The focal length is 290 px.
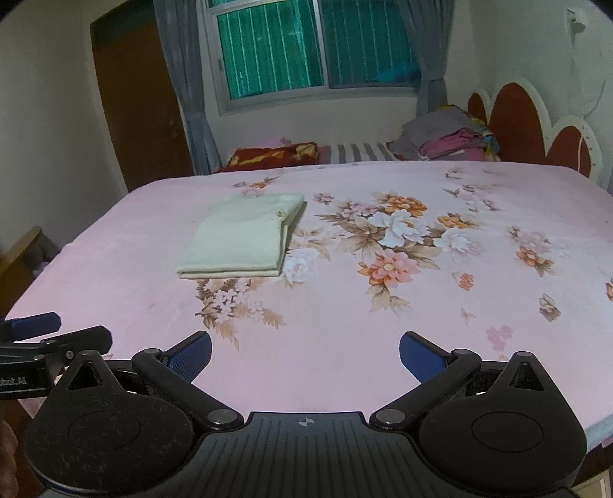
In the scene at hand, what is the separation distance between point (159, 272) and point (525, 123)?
1727 millimetres

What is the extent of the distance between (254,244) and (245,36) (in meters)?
2.097

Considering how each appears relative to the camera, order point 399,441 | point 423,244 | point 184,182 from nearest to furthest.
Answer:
point 399,441
point 423,244
point 184,182

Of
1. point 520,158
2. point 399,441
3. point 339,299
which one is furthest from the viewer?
point 520,158

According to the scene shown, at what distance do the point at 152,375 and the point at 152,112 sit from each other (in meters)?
2.541

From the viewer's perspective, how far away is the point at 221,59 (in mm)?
1703

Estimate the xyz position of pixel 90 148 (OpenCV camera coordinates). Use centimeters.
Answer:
(-194.3, -105.7, 184.8)

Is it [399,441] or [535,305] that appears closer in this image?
[399,441]

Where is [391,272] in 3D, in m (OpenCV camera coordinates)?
(0.124, 0.010, 0.403)

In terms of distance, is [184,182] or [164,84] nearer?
[184,182]

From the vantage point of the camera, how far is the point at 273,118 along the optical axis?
1953 mm

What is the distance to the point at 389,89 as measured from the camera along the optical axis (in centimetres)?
176.9

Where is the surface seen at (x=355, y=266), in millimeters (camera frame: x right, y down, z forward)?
(73, 2, 424)

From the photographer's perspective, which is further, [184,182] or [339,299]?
[184,182]

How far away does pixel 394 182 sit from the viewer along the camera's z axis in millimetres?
665

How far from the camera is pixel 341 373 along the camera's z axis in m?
0.283

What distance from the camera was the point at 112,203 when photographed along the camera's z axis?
87.51 inches

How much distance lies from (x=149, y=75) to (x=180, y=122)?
53.8cm

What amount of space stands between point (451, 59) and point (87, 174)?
3.105m

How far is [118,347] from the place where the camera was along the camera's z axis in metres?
0.333

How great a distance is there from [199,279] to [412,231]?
374 millimetres

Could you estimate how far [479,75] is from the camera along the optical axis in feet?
4.715

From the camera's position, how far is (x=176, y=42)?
143.7 cm
